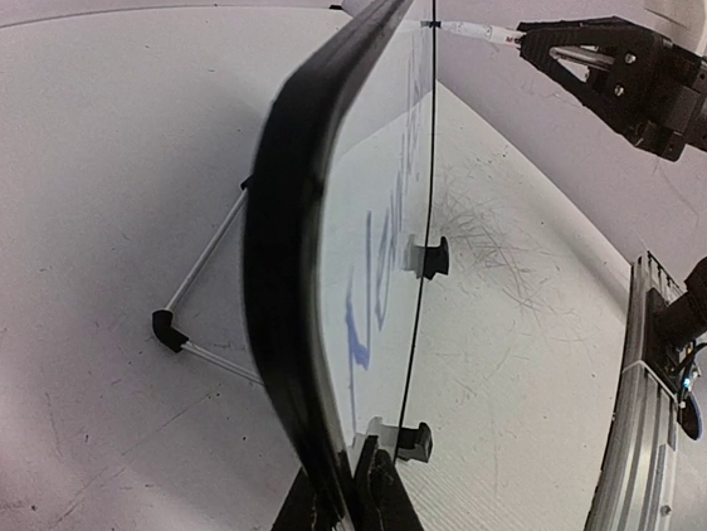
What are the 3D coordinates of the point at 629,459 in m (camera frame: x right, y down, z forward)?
(0.255, 0.182, 0.313)

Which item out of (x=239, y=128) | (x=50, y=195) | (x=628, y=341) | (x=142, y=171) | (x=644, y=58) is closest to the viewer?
(x=644, y=58)

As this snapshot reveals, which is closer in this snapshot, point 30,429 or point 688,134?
point 30,429

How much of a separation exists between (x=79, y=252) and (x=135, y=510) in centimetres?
15.1

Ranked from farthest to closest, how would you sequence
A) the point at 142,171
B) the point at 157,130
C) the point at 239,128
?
the point at 239,128, the point at 157,130, the point at 142,171

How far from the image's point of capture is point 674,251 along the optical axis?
0.589 meters

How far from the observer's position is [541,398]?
1.076 ft

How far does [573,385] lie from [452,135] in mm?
369

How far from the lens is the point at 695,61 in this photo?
16.6 cm

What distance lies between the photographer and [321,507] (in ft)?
0.232

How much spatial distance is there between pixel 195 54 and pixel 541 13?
548mm

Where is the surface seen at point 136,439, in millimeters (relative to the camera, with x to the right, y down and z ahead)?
(-106, 86, 180)

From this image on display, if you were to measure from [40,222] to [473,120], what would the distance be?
616mm

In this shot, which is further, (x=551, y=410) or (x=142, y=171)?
(x=551, y=410)

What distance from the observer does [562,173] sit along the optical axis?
66.0cm

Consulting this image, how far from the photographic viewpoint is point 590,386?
1.214 ft

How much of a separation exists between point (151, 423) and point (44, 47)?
14.92 inches

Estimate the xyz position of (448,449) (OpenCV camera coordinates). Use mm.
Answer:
(62, 121, 260)

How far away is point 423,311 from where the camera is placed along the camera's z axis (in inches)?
12.88

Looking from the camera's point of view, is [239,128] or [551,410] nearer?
[551,410]

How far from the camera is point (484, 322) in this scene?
35.4 centimetres

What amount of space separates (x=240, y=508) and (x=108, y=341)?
0.111 metres

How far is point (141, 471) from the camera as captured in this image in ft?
0.566
